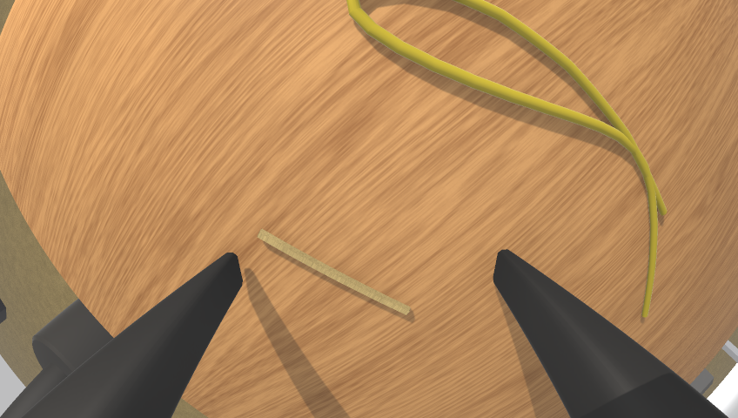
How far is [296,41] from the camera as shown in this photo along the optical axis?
9.2 cm

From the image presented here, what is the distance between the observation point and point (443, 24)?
9.0 cm

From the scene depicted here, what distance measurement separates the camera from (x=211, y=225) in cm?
11.2

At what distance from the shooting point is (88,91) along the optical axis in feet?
0.31

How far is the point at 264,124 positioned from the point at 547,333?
112mm

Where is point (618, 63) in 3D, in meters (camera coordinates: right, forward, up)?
(0.106, 0.090, 0.062)

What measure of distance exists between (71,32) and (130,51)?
0.05 m

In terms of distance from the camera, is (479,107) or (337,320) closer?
(479,107)

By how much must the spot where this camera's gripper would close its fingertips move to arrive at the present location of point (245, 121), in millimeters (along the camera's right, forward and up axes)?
(-43, -13, 54)

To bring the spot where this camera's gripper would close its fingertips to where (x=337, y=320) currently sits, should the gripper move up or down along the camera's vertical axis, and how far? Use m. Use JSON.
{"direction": "down", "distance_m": 0.024}

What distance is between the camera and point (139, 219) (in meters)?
0.11

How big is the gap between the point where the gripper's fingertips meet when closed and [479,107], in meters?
0.07

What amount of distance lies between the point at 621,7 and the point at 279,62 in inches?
5.80

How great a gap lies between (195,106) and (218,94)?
1.1cm

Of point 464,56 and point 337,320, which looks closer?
point 464,56

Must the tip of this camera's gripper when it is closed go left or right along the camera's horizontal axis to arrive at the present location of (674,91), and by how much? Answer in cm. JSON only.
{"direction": "right", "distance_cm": 15.2}

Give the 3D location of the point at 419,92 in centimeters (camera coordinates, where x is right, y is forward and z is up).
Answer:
(1.7, 9.7, 3.9)

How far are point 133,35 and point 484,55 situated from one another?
0.14m

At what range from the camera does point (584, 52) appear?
90 mm

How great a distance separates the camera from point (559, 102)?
9.7 cm

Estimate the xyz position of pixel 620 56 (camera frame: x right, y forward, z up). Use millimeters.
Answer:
(107, 89, 65)

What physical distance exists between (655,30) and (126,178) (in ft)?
0.84

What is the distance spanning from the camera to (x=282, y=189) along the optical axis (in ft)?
0.35

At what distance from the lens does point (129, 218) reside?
112mm
